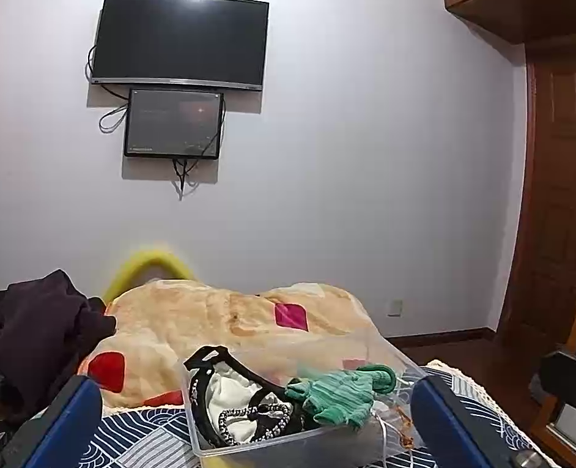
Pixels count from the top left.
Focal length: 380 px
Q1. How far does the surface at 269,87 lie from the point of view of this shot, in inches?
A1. 63.5 in

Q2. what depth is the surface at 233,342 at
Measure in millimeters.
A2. 792 mm

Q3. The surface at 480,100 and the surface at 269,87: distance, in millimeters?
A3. 1325 mm

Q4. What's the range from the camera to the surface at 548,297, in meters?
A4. 1.854 m

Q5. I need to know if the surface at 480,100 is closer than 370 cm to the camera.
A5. yes

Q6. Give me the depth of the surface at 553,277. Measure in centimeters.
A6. 183.3 cm

